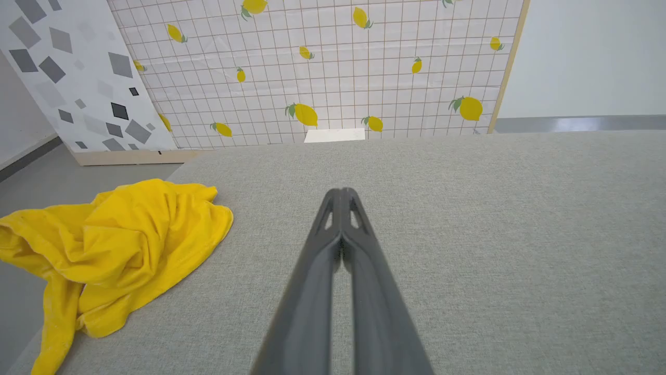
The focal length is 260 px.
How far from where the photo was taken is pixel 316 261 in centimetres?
7.0

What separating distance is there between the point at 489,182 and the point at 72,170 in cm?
165.1

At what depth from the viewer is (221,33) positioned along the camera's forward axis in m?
0.79

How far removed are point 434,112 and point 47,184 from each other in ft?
5.46

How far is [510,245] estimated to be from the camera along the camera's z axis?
23.9 centimetres

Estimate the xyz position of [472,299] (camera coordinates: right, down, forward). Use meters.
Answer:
(0.118, 0.101, 0.205)

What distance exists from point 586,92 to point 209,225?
1.44m

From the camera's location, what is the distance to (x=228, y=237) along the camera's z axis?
0.938 feet

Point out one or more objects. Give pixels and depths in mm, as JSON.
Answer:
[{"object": "garment", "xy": [115, 245], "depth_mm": 203}]

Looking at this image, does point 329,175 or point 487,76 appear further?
point 487,76

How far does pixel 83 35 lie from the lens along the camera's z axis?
0.81m

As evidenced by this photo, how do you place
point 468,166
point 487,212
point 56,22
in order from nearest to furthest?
1. point 487,212
2. point 468,166
3. point 56,22

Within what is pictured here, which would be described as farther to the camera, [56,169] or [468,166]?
[56,169]

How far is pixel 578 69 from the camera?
0.94 metres

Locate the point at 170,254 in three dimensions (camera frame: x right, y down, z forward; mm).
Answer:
(-153, 75, 243)

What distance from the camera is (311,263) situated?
6.9cm

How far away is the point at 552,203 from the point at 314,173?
0.29 m

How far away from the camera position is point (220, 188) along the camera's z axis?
0.37 metres
